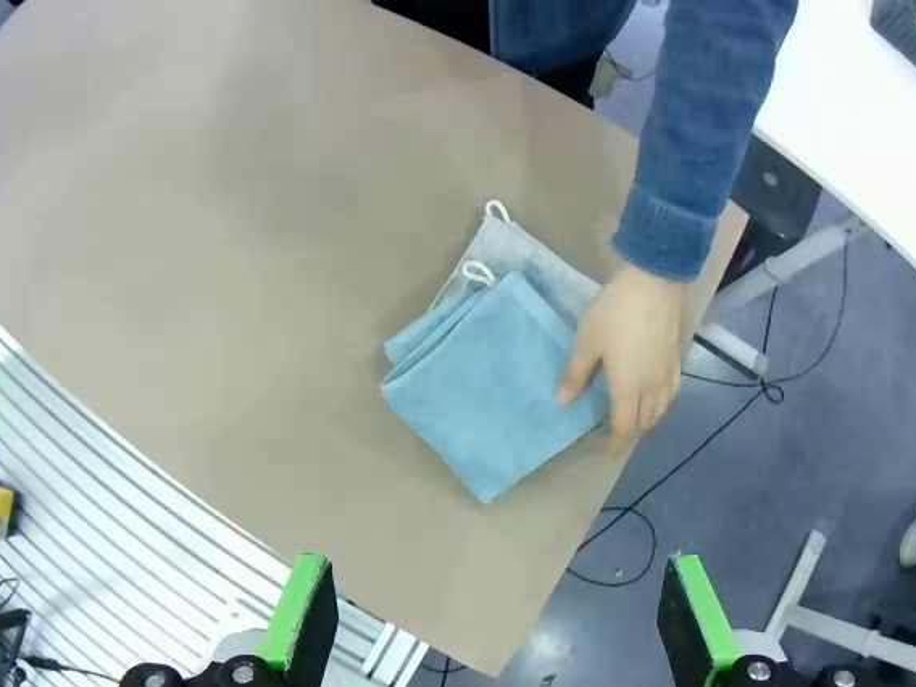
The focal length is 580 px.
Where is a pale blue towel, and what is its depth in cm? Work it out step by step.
Pixel: (473, 379)
Endpoints: (438, 306), (551, 457)
Apparent size = √((551 − 438)² + (457 − 306)²) = 189 px
Actual size ≈ 17.6 cm
Distance from the camera = focal length × actual size ÷ apparent size = 580 × 17.6 ÷ 189 = 54.0 cm
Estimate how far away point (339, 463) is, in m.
0.553
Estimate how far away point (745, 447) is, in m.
1.544
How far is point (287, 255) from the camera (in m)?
0.570
